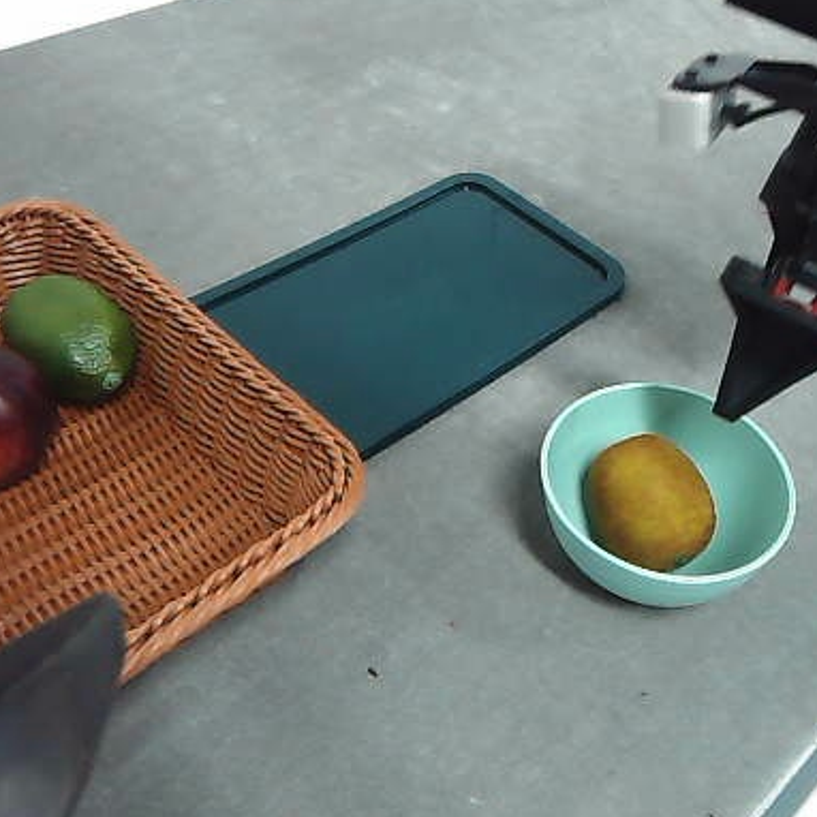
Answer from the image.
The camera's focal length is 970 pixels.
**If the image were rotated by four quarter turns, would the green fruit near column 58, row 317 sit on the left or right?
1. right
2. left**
2.

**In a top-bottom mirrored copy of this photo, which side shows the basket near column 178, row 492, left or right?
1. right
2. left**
2.

